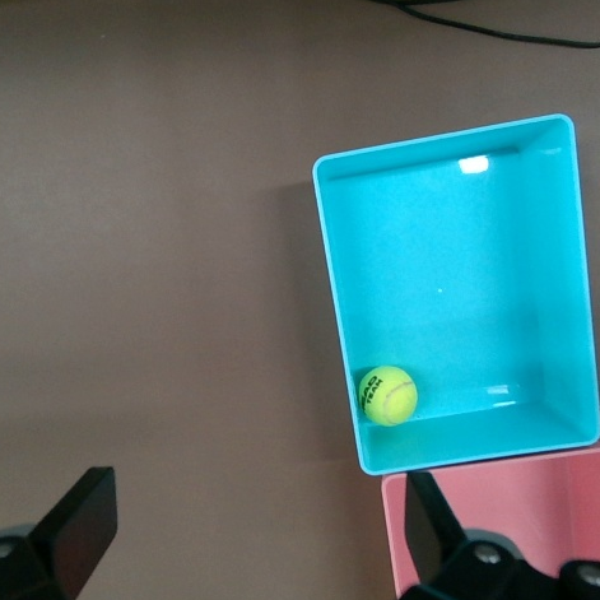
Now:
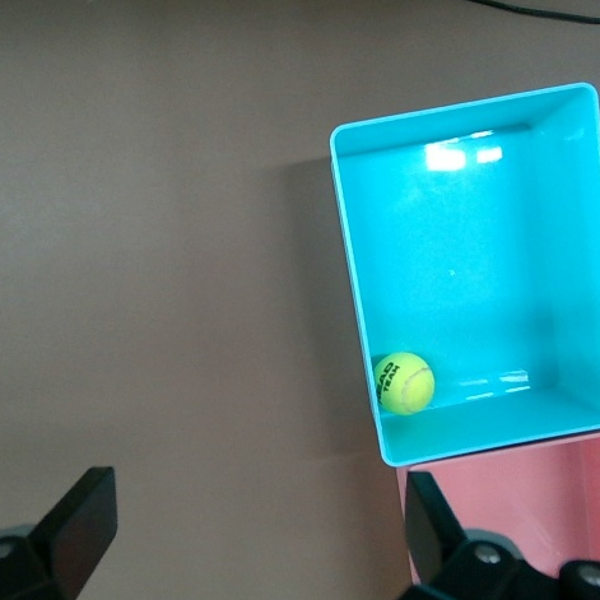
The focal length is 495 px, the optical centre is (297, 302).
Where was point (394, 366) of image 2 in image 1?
[377, 379]
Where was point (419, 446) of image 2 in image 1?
[400, 456]
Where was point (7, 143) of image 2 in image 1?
[26, 165]
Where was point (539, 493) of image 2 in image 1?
[522, 505]
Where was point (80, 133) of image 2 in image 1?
[91, 156]
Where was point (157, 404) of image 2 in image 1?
[159, 406]
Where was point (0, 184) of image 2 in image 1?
[20, 202]
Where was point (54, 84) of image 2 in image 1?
[68, 111]
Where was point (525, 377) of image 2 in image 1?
[508, 393]
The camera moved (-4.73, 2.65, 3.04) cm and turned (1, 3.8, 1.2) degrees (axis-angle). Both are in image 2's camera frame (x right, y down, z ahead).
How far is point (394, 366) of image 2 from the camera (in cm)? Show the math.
In image 1: (377, 379)
Lens distortion: small
Without the rotation = (377, 379) rotated by (-1, -3.8, -1.2) degrees = (345, 386)
Shift in x = 345 - 394 = -49 px
Pixels from centre = 345 - 297 = 48 px
Depth = (focal length * move right - pixels from centre * move ahead) / shift = (495 * (-4.73) - 48 * 3.04) / (-49) = (-2341.35 - 145.92) / (-49) = -2487.27 / (-49) = 50.8 cm
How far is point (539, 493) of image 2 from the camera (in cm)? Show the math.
In image 1: (522, 505)
Lens distortion: small
Without the rotation = (522, 505) rotated by (-1, -3.8, -1.2) degrees = (489, 505)
Shift in x = 489 - 539 = -50 px
Pixels from centre = 489 - 297 = 192 px
Depth = (focal length * move right - pixels from centre * move ahead) / shift = (495 * (-4.73) - 192 * 3.04) / (-50) = (-2341.35 - 583.68) / (-50) = -2925.03 / (-50) = 58.5 cm
